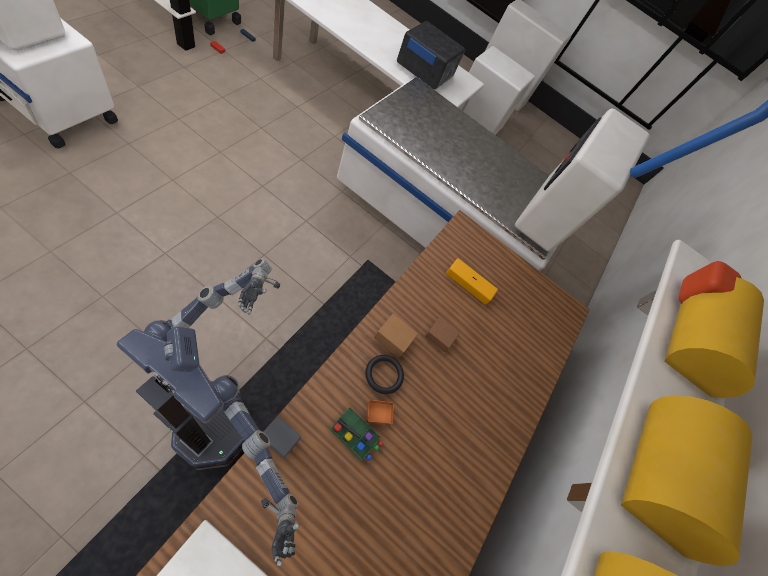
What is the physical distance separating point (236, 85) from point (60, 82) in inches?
72.56

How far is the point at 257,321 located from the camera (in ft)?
11.664

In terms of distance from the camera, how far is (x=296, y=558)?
2.071 metres

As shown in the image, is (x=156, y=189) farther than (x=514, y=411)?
Yes

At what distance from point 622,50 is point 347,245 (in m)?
4.760

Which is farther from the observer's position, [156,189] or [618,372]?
[156,189]

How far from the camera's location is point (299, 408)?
2412mm

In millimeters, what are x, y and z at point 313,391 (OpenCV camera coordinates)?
(-433, 635, 2481)

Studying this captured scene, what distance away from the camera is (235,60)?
4.997m

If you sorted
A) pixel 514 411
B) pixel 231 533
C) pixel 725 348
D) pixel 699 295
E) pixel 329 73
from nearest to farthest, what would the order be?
pixel 725 348
pixel 699 295
pixel 231 533
pixel 514 411
pixel 329 73

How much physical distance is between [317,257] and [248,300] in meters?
2.209

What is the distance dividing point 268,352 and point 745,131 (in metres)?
5.396

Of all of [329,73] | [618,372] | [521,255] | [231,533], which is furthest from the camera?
[329,73]

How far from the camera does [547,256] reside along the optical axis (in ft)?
11.702

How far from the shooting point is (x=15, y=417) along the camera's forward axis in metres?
2.777

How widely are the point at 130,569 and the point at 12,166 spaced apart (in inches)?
137.06

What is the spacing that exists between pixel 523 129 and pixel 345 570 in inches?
233.36

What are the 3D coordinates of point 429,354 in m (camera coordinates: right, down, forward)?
(0.317, 0.463, 2.816)

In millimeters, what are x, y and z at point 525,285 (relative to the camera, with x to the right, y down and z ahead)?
(1174, -21, 3353)

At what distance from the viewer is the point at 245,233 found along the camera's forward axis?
3.924 meters

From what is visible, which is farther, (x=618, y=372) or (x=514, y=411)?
(x=618, y=372)

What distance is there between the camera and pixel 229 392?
1.809 metres

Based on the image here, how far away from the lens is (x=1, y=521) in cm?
251.9
